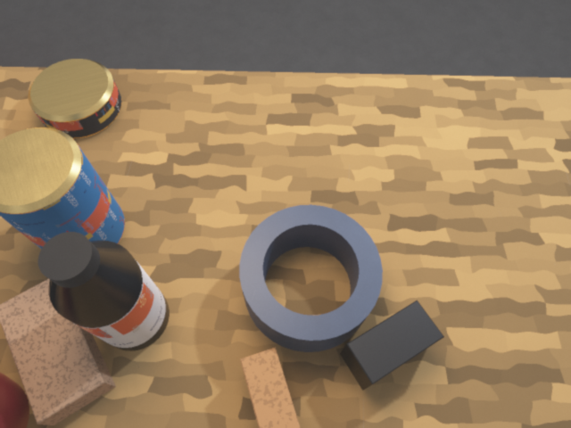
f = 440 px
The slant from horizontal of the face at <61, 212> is 90°.
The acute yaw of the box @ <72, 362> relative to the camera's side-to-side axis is 57°.
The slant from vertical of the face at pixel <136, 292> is 1°.
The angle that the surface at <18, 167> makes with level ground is 0°.
